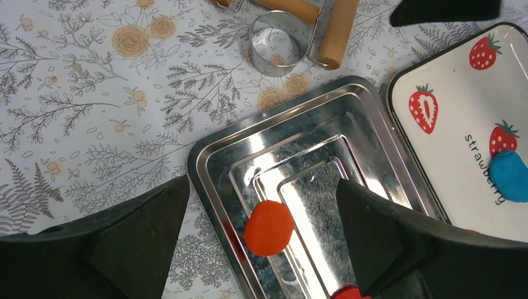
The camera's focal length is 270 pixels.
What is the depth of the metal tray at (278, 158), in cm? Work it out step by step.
True size ~ 25.9 cm
Edge pixels: (220, 239), (404, 153)
Size in the image = sqrt((404 - 220)**2 + (239 - 153)**2) = 203 px
Depth = focal length * true size / size in the image = 270 * 25.9 / 203 = 34.4 cm
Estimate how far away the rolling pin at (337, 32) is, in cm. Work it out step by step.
True size ~ 2.9 cm
Edge pixels: (326, 29), (348, 36)
Size in the image = sqrt((348 - 326)**2 + (36 - 29)**2) = 23 px
Depth = focal length * true size / size in the image = 270 * 2.9 / 23 = 34.0 cm
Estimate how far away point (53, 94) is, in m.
0.292
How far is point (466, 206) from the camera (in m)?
0.366
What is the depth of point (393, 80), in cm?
34.8
